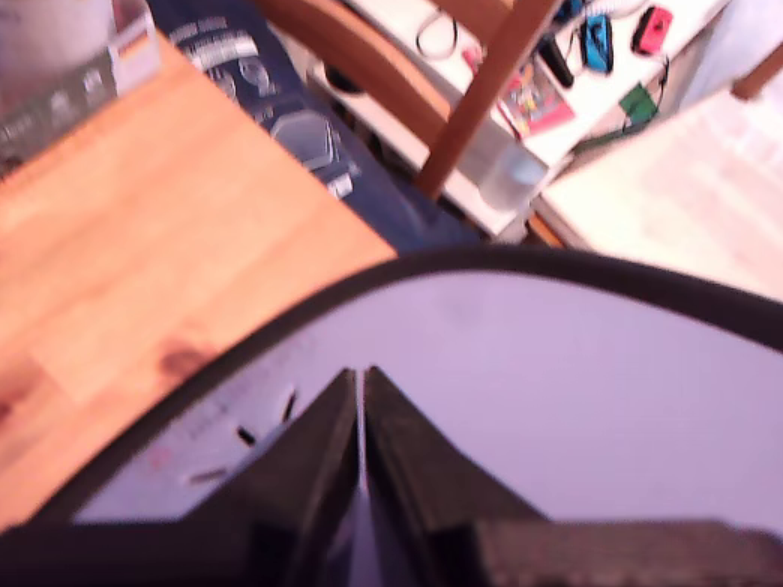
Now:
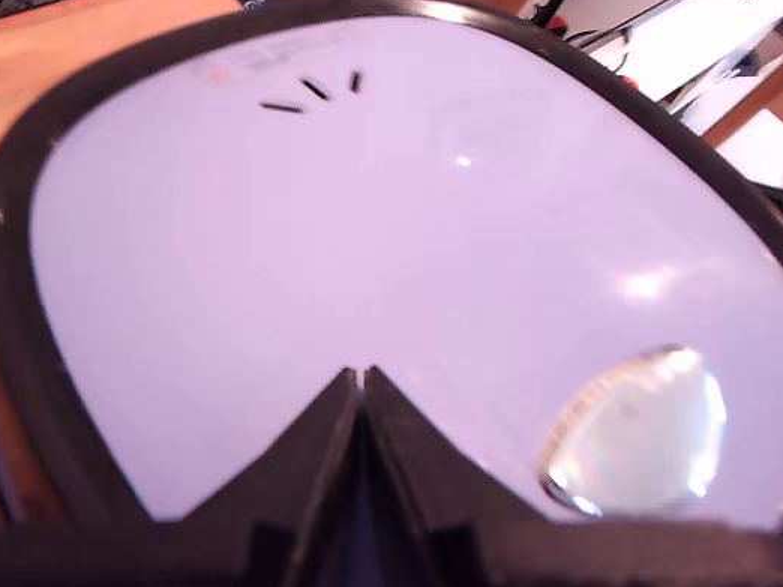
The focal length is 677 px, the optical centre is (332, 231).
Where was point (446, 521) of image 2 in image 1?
on the gripper
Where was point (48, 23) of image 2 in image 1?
[44, 178]
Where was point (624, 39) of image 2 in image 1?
out of view
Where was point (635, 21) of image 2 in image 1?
out of view
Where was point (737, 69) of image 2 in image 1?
out of view
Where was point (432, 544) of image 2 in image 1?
on the gripper
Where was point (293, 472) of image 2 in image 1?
on the gripper
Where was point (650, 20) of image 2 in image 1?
out of view
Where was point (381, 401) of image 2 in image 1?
on the gripper
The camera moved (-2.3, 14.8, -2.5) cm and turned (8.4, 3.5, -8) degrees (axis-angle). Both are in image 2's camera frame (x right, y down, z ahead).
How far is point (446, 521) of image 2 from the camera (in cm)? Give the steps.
In image 1: it moves with the camera, so can't triangulate
Estimated depth ~ 7.8 cm
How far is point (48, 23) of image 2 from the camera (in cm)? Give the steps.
In image 1: (44, 178)
Lens distortion: small
Without the rotation = (44, 178) rotated by (-8.4, -3.5, 8) degrees = (-1, 234)
Disparity in y = 234 - 23 = 211 px
Pixels from centre = 234 - 231 = 3 px
Depth = (focal length * move down - pixels from centre * move ahead) / disparity = (677 * 14.8 - 3 * (-2.5)) / 211 = (10019.6 - (-7.5)) / 211 = 10027.1 / 211 = 47.5 cm
